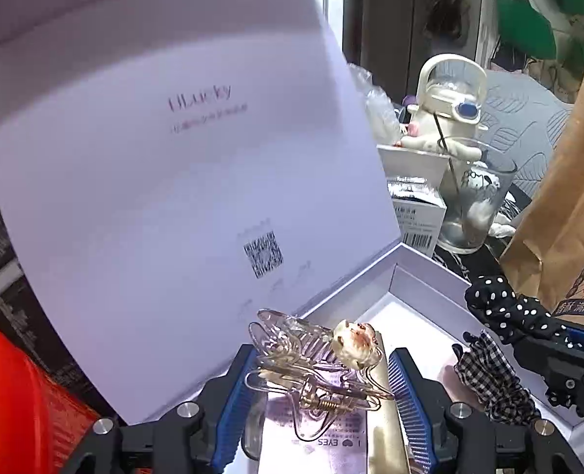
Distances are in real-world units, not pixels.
**Question:** Please compute the straight-line distance between point (x=244, y=166) and point (x=277, y=254).
**Answer:** 5.0 centimeters

**Question:** How much further from the camera does point (x=536, y=243) appear to be than point (x=277, y=254)?
**Answer:** Approximately 4.3 centimeters.

**Question:** Kindly provide the distance between point (x=244, y=66) and point (x=128, y=387).
**Answer:** Approximately 17.6 centimeters.

**Question:** Say which is more distant from the camera: point (x=128, y=387) or point (x=553, y=195).
**Answer:** Looks like point (x=553, y=195).

**Question:** Roughly how far is point (x=536, y=243) from point (x=553, y=195) in the actual scene?
**Answer:** 5.0 centimeters

**Question:** how far past point (x=244, y=66) is point (x=395, y=22), depth-wise
**Answer:** Around 221.5 centimeters, I think.

